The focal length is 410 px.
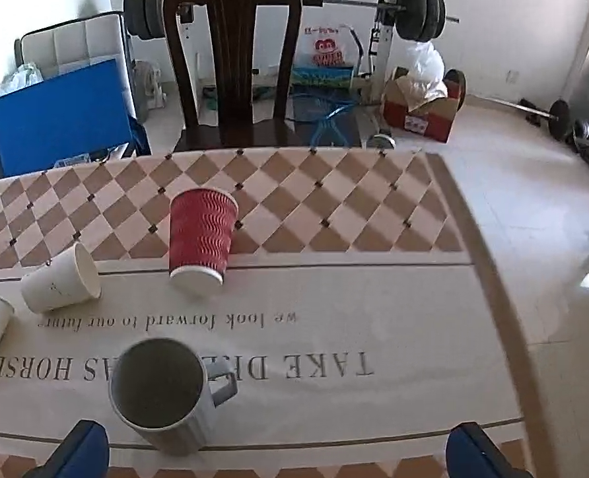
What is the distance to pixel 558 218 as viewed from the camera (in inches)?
70.84

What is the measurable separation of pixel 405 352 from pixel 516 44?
267.6cm

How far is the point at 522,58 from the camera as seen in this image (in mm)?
2291

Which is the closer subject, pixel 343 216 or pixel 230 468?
pixel 230 468

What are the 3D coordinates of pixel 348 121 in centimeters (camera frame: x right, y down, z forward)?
(25.8, -57.3, 190.4)

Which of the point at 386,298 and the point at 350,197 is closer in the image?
the point at 386,298

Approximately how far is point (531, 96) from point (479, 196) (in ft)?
4.55

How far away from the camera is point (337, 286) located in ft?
1.67

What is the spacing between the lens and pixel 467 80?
96.94 inches

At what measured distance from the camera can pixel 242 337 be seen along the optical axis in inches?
17.79

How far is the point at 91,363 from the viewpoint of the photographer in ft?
1.37

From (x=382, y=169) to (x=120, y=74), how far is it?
965 mm

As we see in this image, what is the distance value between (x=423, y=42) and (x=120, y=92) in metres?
1.50

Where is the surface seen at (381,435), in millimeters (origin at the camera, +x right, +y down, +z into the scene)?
(93, 199, 380)

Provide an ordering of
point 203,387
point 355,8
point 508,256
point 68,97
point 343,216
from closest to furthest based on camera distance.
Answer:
point 203,387, point 343,216, point 68,97, point 508,256, point 355,8

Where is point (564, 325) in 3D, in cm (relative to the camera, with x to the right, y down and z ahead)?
(108.8, 29.4, 134.8)

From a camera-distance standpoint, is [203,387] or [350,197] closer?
[203,387]

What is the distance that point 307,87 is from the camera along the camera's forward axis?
203.8 centimetres

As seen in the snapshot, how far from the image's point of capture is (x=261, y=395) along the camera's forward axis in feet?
1.33

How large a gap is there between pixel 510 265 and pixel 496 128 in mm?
1249

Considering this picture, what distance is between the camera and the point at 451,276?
530 millimetres

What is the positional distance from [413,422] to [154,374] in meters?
0.27

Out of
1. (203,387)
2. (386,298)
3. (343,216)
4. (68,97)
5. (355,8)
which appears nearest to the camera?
(203,387)
